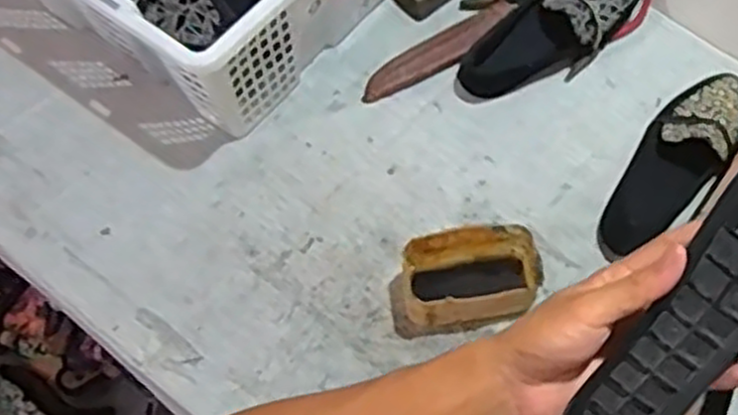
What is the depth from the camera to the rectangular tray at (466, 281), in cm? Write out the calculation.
Edges: (389, 292), (542, 267)
True size across the line of sight ≈ 14.7 cm
Size in the image = √((542 − 389)² + (292 − 267)²) = 155 px
Focal length ≈ 770 px
Depth = focal length × true size / size in the image = 770 × 14.7 / 155 = 73.0 cm
